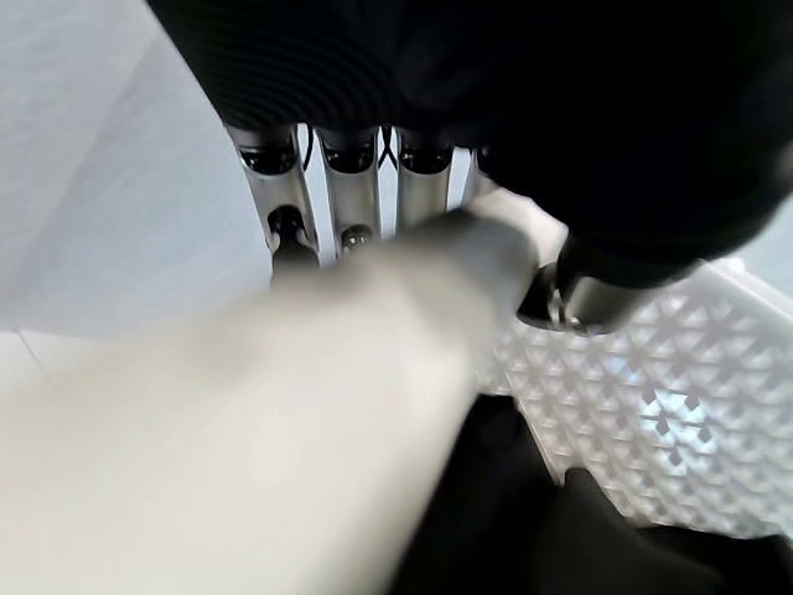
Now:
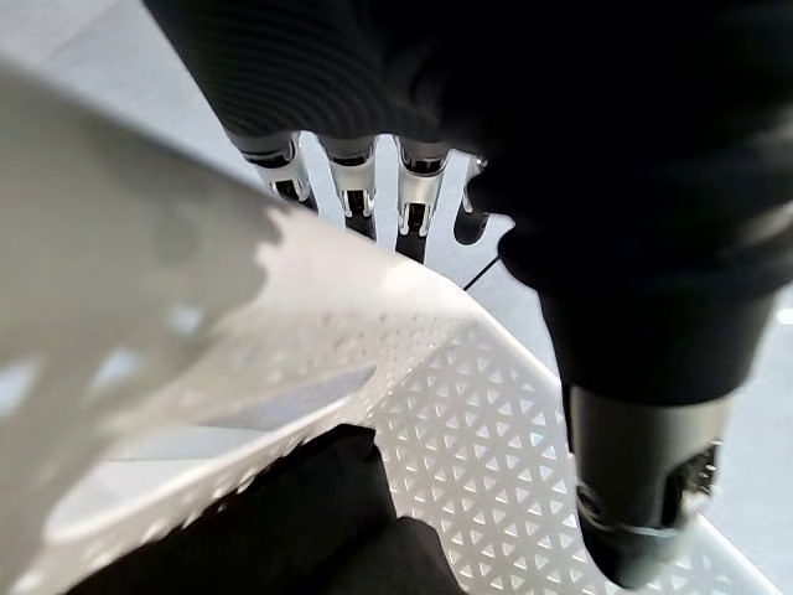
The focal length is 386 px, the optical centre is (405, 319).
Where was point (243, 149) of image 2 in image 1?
on the gripper
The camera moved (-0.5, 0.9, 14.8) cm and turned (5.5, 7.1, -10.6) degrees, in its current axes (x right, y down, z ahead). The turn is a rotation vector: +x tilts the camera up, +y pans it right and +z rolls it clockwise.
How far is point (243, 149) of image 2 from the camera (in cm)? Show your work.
In image 1: it moves with the camera, so can't triangulate
Depth: about 11.8 cm
